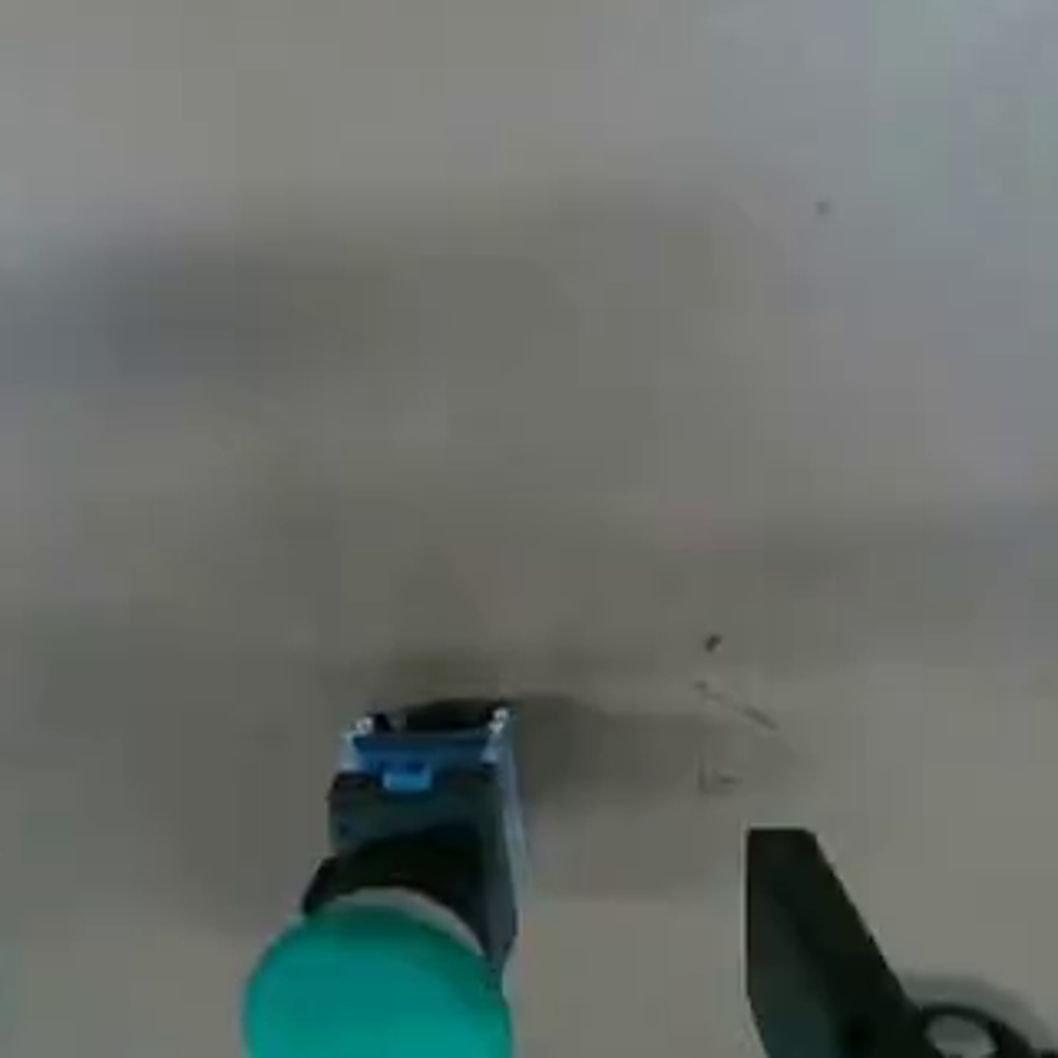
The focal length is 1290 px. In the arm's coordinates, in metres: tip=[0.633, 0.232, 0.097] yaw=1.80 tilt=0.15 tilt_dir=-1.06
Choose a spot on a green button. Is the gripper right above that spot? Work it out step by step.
Green button: at (375, 1023)
Where the gripper would land: (472, 607)
Offset right in the picture ≈ -0.005 m
Offset up in the picture ≈ -0.037 m
Picture right, in the arm's axes = (cos(yaw), sin(yaw)) = (cos(1.80), sin(1.80)) = (-0.227, 0.974)
Picture up, in the arm's axes = (-sin(yaw), cos(yaw)) = (-0.974, -0.227)
Move = offset right * picture right + offset up * picture up = -0.005 * (-0.227, 0.974) + (-0.037) * (-0.974, -0.227) = (0.037, 0.004) m
New position = tip + move = (0.633, 0.232) + (0.037, 0.004) = (0.670, 0.236) m
Length of the move = sqrt(0.037^2 + 0.004^2) = 0.037 m
Lined up (within 0.02 m)? 0.037 >= 0.02, so no
